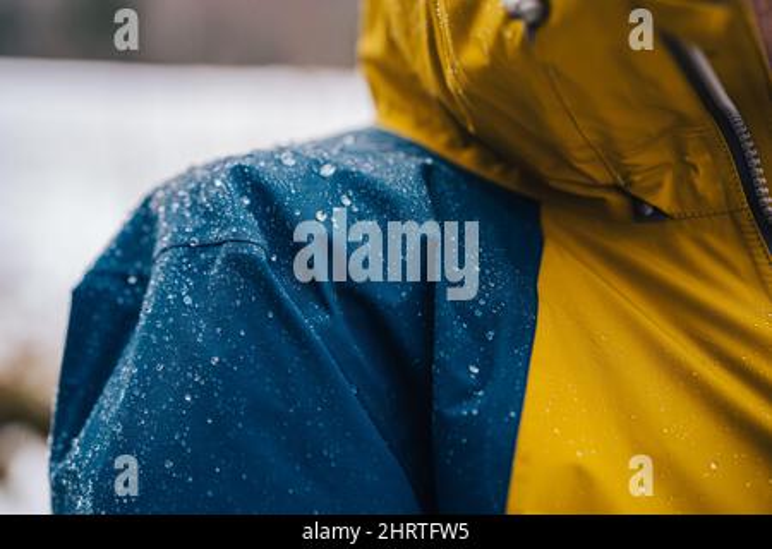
**Question:** What's the depth of the jacket sleeve in this frame, in centimeters? Return JSON.
**Answer:** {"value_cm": 76.0}

**Question:** What's the distance from my viewpoint to pixel (x=693, y=141), in centimeters? Return JSON.
**Answer:** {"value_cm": 81.7}

**Question:** What is the direct line distance between the jacket sleeve seen at (x=232, y=388) and pixel (x=419, y=383), in centimeters? Return JSON.
**Answer:** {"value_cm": 10.4}

**Question:** Distance from camera to pixel (x=162, y=319): does it exceed 150cm? Return JSON.
**Answer:** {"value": false}

**Question:** Report the depth value at pixel (x=419, y=383). Measure in centimeters. Return JSON.
**Answer:** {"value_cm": 80.1}

**Question:** What's the distance to pixel (x=553, y=414) from the camera position, in centimeters? Return JSON.
**Answer:** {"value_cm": 78.1}

**Question:** How long would a straight line from pixel (x=162, y=319) to pixel (x=553, y=414) be, in centimeters? Return JSON.
**Answer:** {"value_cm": 20.9}

